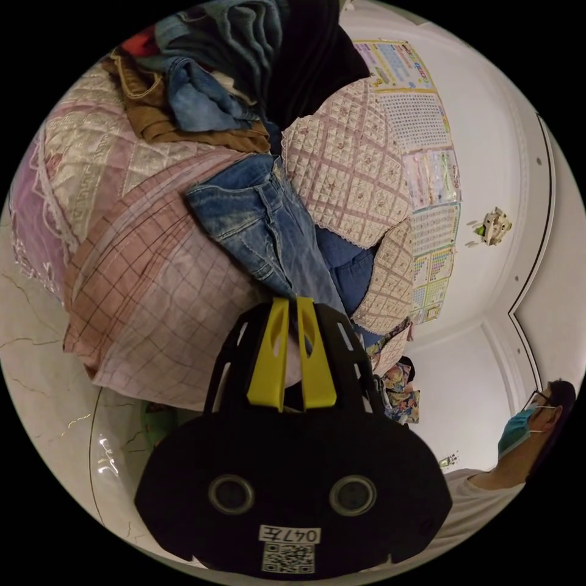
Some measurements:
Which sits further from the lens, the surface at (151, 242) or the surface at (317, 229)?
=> the surface at (317, 229)
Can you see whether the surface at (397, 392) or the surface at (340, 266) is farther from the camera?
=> the surface at (397, 392)
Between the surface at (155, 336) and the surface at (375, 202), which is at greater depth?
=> the surface at (375, 202)
